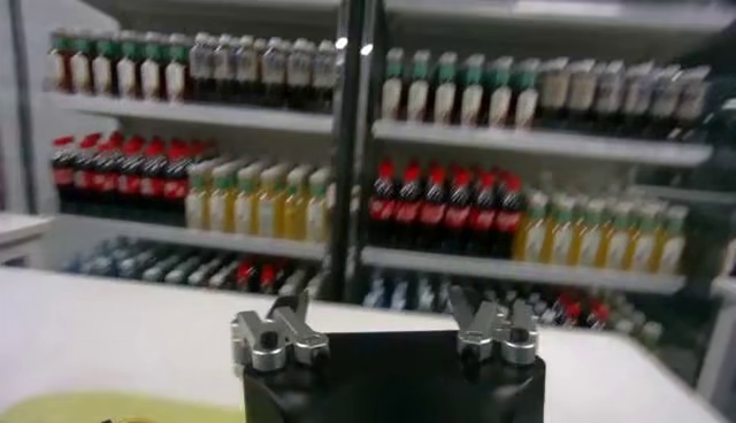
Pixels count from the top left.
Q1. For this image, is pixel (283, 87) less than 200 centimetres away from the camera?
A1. Yes.

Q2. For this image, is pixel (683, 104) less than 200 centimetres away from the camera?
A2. Yes.

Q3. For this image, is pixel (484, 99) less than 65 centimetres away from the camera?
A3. No.

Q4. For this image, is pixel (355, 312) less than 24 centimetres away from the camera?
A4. No.

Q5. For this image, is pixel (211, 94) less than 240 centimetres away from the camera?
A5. Yes.

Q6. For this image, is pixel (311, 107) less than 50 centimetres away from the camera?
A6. No.

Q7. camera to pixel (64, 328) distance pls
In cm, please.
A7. 46.6 centimetres.

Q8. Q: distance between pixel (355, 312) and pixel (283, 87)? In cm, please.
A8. 74.8 centimetres.

